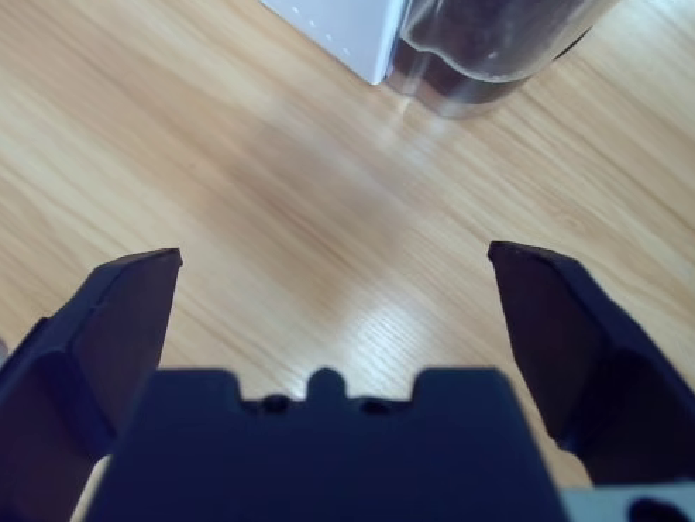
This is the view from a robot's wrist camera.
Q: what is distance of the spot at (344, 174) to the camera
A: Roughly 25.7 centimetres.
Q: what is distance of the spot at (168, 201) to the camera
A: Roughly 25.3 centimetres.
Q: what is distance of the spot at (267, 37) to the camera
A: Roughly 25.3 centimetres.
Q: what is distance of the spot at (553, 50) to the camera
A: Roughly 18.2 centimetres.
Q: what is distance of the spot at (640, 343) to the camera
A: Roughly 7.5 centimetres.
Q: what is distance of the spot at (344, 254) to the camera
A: Roughly 25.8 centimetres.
